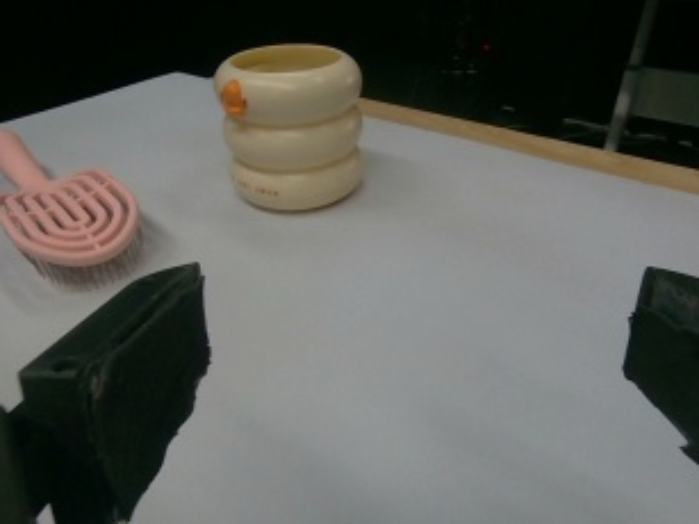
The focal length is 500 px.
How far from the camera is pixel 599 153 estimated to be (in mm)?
477

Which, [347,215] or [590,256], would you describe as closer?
[590,256]

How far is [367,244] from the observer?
32.8 cm

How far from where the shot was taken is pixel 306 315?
0.28 m

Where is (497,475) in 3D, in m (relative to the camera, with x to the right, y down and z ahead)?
(0.059, 0.084, 0.193)

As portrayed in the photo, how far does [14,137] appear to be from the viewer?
414 millimetres

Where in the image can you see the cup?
[292,126]

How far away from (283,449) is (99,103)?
0.54 m

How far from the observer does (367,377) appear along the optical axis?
0.24 meters

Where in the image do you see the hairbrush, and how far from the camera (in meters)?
(60,206), 0.322 meters

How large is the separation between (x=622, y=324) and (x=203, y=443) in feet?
0.71

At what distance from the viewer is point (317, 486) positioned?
0.19 metres

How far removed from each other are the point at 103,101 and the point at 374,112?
0.33 m

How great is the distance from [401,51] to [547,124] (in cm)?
64.8

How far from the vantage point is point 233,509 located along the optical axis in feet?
0.62

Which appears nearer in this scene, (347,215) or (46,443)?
(46,443)

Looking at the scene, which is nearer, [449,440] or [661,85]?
[449,440]

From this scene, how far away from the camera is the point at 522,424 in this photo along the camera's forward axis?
21.1 cm

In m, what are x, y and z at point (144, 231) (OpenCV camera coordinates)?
(-0.145, -0.022, 0.355)
